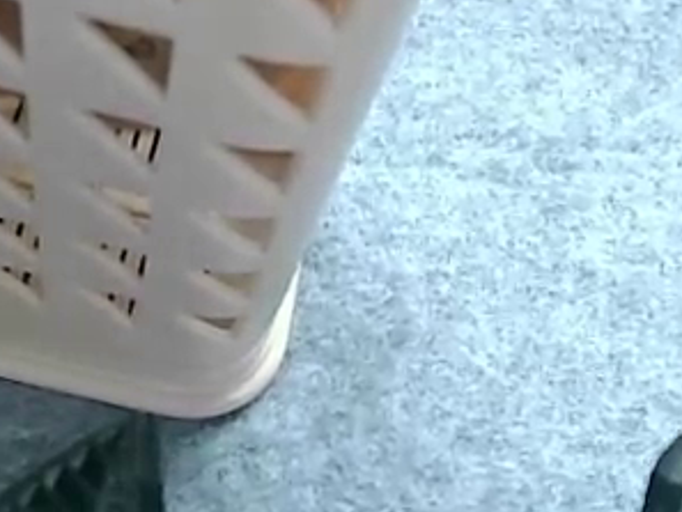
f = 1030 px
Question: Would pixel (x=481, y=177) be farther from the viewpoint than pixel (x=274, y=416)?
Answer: Yep.

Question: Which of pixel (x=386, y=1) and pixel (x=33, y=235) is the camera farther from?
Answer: pixel (x=33, y=235)

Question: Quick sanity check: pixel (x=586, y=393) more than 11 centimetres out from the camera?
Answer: Yep.

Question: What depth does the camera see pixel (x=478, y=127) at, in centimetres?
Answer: 22.8

